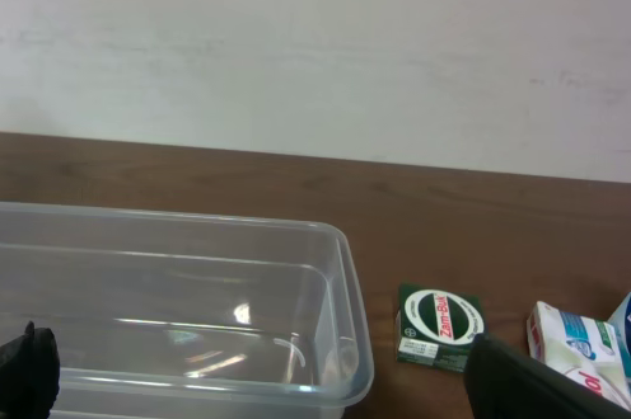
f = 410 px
<question>Is the green Zam-Buk box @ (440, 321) at a distance of less than 16 cm from the tips of the gripper fingers? True or false?</question>
<answer>false</answer>
<question>tcp to the container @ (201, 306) along the approach axis, how far
In cm, please.</question>
<answer>18.0 cm</answer>
